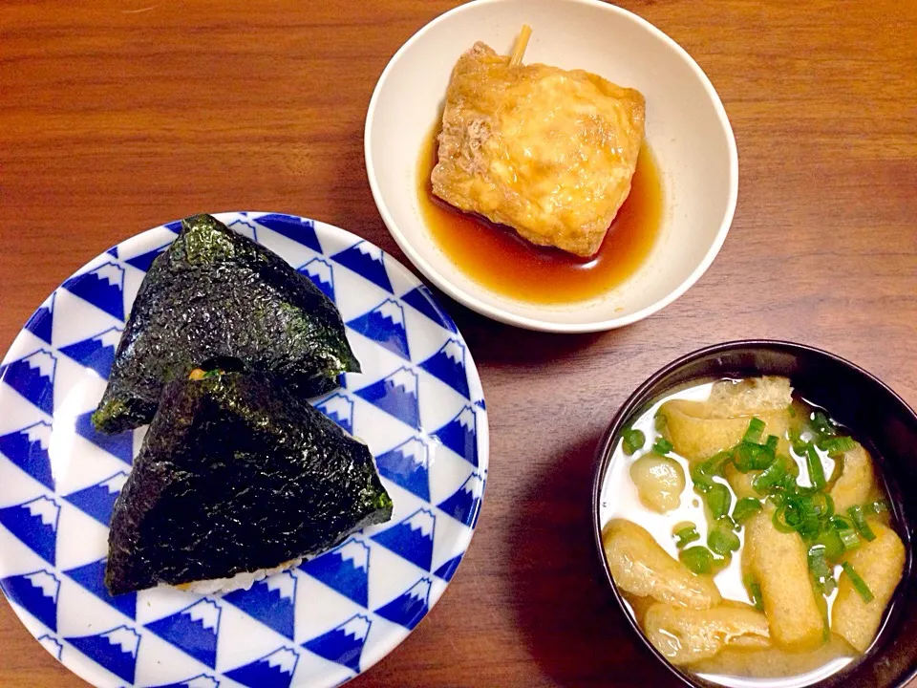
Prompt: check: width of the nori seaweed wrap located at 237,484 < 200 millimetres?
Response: yes

